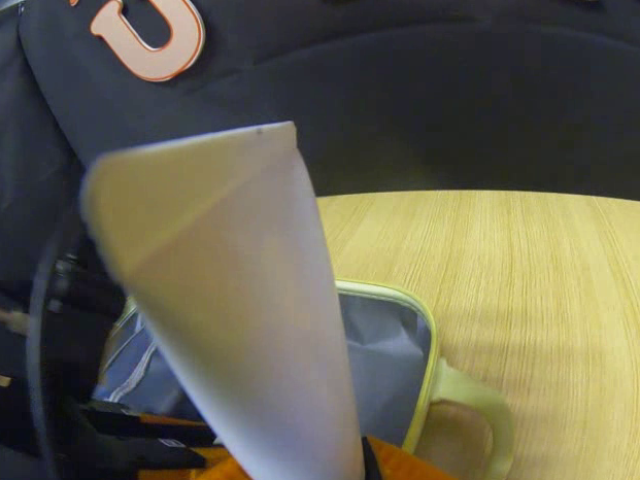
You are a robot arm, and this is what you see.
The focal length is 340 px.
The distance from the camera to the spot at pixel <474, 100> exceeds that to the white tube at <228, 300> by 30.6 cm.
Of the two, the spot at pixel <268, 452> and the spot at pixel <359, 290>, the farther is the spot at pixel <359, 290>.
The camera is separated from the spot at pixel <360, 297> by 27.7 cm.
